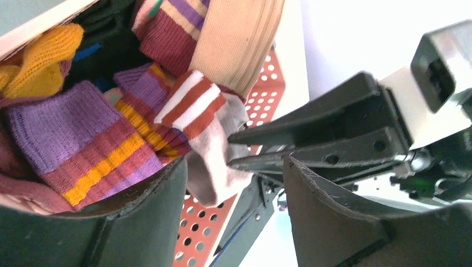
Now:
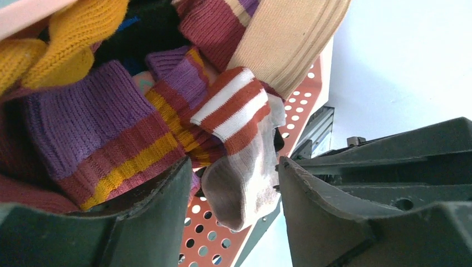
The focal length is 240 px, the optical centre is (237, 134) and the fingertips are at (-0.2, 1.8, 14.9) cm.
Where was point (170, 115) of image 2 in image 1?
[137, 120]
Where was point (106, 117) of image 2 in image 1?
[82, 126]
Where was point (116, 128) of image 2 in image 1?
[90, 134]
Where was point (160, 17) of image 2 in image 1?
[121, 42]
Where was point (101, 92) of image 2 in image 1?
[76, 107]
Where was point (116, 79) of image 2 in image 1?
[87, 95]
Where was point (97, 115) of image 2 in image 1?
[74, 126]
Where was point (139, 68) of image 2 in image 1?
[109, 86]
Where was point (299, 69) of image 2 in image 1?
[251, 70]
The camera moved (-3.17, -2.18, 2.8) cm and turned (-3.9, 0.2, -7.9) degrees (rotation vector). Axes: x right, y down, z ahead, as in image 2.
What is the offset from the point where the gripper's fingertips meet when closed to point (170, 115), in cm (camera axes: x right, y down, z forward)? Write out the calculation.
Match in image 1: (137, 120)
Lens distortion: small
Without the rotation = (137, 120) rotated by (3.9, -0.2, 7.9) degrees = (139, 90)
Shift in x = 139 - 170 = -31 px
Pixels from centre = 139 - 237 = -98 px
Depth = (focal length * move right - pixels from centre * move ahead) / shift = (240 * (-3.17) - (-98) * 2.8) / (-31) = (-760.8 - (-274.4)) / (-31) = -486.4 / (-31) = 15.7 cm
Right of the camera = (x - centre x) * depth / focal length = (170 - 237) * 15.7 / 240 = -4.4 cm
Down from the camera = (y - centre y) * depth / focal length = (115 - 134) * 15.7 / 240 = -1.2 cm
From the fingertips = (right, down, depth) - fingertips = (-4.4, -1.2, 15.7) - (-0.2, 1.8, 14.9) = (-4.2, -3.0, 0.8) cm
If I closed now, would that point be between the fingertips? no
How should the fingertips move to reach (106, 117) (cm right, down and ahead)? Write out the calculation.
Match in image 1: (82, 126)
Lens distortion: small
Without the rotation = (82, 126) rotated by (3.9, -0.2, 7.9) degrees = (83, 88)
Shift in y = 88 - 117 = -29 px
Pixels from centre = 88 - 134 = -46 px
Depth = (focal length * move down - pixels from centre * move ahead) / shift = (240 * (-2.18) - (-46) * 2.8) / (-29) = (-523.2 - (-128.8)) / (-29) = -394.4 / (-29) = 13.6 cm
Right of the camera = (x - centre x) * depth / focal length = (106 - 237) * 13.6 / 240 = -7.4 cm
Down from the camera = (y - centre y) * depth / focal length = (117 - 134) * 13.6 / 240 = -1.0 cm
From the fingertips = (right, down, depth) - fingertips = (-7.4, -1.0, 13.6) - (-0.2, 1.8, 14.9) = (-7.2, -2.8, -1.3) cm
If I closed now, would that point be between the fingertips? no
